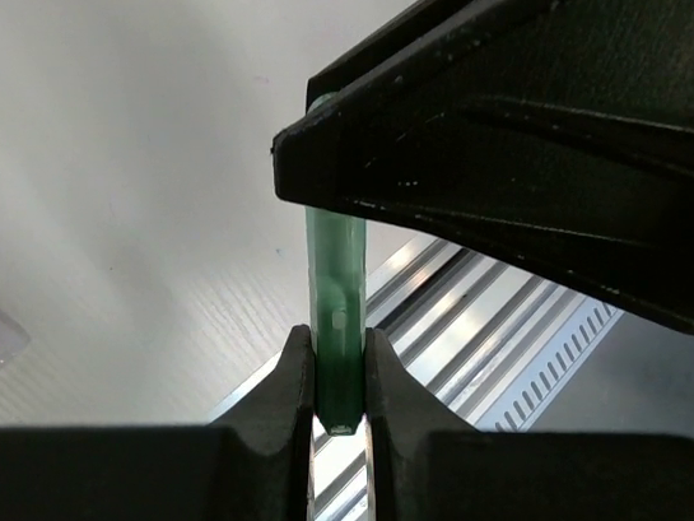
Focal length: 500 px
how far away is the surface at x=124, y=508 from the camera in this shot
Reply in plain English.

By my estimate, the surface at x=124, y=508 is 1.2 in from the camera.

Distance between the surface at x=324, y=464 and the surface at x=352, y=424 please
Reply in plain English.

distance from the surface at x=324, y=464 to the surface at x=352, y=424 is roughly 7.3 in

For this image, determine the depth of the surface at x=38, y=78. Reply in plain English.

The surface at x=38, y=78 is at a depth of 9.1 in.

How far apart are the surface at x=124, y=508 and the surface at x=38, y=78 in real space, point to point? Reply in plain English.

Measured in 3D, the distance from the surface at x=124, y=508 to the surface at x=38, y=78 is 10.1 in.

Which of the surface at x=352, y=424 and the surface at x=686, y=316 is at the greater distance from the camera? Reply in plain English.

Checking the surface at x=352, y=424 against the surface at x=686, y=316, the farther from the camera turns out to be the surface at x=352, y=424.

Depth reading at the surface at x=296, y=505? Reply in plain English.

From where the picture was taken, the surface at x=296, y=505 is about 3.3 in away.

